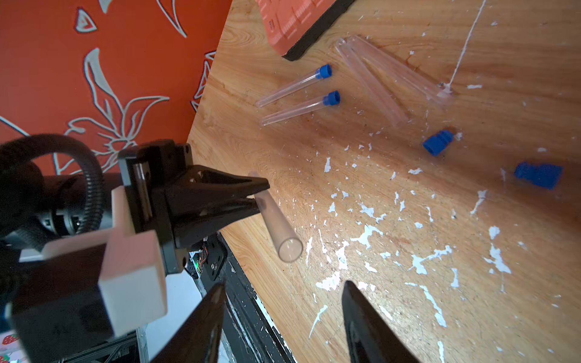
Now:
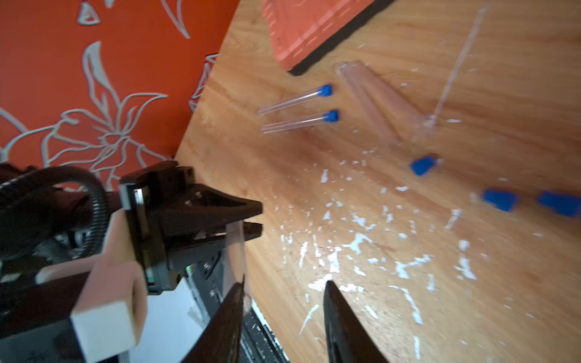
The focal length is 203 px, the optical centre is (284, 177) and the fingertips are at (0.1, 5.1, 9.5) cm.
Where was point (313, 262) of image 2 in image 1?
[319, 259]
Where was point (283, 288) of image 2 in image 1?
[289, 288]
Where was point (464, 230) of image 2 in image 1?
[494, 215]
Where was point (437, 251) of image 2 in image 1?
[461, 241]
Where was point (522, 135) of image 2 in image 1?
[565, 93]
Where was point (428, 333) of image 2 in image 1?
[454, 337]
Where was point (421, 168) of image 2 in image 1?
[437, 146]
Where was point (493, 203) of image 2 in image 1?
[530, 179]
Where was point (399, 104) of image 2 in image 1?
[407, 76]
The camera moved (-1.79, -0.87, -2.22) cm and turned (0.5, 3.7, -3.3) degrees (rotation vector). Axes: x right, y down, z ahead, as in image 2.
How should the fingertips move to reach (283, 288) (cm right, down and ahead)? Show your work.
Match in image 1: (289, 288)
Lens distortion: small, but non-square pixels can throw off triangulation
Depth ≈ 31.3 cm
Right of the camera ≈ -0.1 cm
Down from the camera ≈ 16.0 cm
Offset = (right, down, depth) - fingertips = (-0.1, 16.0, 31.3) - (0.1, 5.1, 9.5) = (-0.2, 10.9, 21.8) cm
Would closing now pinch that exact spot? no
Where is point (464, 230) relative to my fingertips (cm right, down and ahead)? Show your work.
Match in image 1: (494, 215)
Lens distortion: small
With the camera's turn undone = (494, 215) rotated by (-0.5, -3.7, 3.3) degrees = (467, 225)
Disparity in y = 225 - 230 = -5 px, too small to triangulate
Depth ≈ 19.8 cm
Right of the camera ≈ 17.6 cm
Down from the camera ≈ 4.9 cm
Offset = (right, down, depth) - fingertips = (17.6, 4.9, 19.8) - (0.1, 5.1, 9.5) = (17.5, -0.2, 10.3) cm
Would closing now pinch that exact spot? no
